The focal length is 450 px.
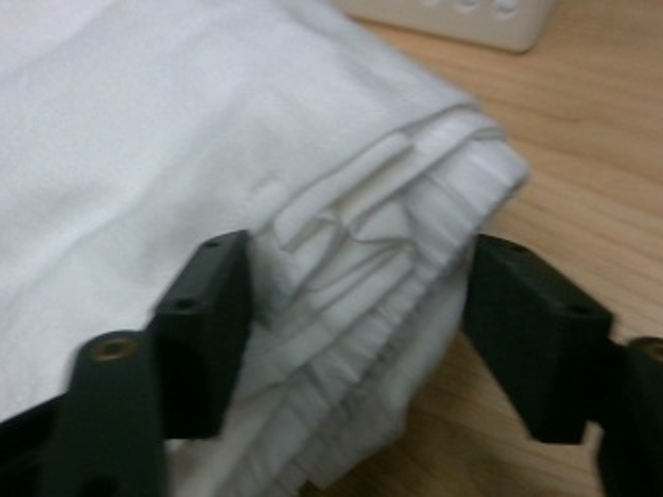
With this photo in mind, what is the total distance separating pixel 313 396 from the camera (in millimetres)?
89

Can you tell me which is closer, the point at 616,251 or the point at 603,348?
the point at 603,348

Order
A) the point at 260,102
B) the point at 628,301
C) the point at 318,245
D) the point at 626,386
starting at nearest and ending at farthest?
the point at 626,386 → the point at 318,245 → the point at 260,102 → the point at 628,301

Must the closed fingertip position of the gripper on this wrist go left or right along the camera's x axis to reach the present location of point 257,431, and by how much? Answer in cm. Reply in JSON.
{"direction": "left", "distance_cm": 1.8}

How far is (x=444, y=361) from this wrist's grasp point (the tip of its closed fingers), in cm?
4.6

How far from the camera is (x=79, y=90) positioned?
0.145 metres

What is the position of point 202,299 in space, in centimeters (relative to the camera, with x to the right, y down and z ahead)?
(-2.0, 0.8, 6.8)

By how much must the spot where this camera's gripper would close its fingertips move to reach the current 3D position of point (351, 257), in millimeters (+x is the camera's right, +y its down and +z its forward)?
(-1, -5, -22)

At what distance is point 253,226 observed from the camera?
0.095 metres

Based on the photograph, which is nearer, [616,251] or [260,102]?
[260,102]

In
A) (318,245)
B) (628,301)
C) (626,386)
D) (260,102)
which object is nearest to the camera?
(626,386)

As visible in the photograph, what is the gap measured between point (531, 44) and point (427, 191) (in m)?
0.127

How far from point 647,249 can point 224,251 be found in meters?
0.135

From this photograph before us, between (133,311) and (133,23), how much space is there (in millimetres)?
119

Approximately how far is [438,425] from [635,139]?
12.5cm

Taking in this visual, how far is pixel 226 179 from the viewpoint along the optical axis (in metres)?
0.103

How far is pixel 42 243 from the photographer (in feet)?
0.380

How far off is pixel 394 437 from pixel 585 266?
0.290 feet

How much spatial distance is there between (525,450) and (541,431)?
0.057 m

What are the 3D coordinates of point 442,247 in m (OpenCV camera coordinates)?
(0.023, 0.000, 0.097)

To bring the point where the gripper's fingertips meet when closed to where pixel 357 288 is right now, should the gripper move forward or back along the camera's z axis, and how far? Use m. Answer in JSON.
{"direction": "back", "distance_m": 0.022}

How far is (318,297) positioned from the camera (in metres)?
0.090

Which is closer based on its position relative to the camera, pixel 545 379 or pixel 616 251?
pixel 545 379

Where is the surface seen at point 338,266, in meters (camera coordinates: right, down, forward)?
(0.001, 0.004, 0.091)

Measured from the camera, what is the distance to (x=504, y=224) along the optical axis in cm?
15.5

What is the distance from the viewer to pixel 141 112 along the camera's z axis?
13.0 centimetres

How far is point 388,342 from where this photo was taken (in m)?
0.097
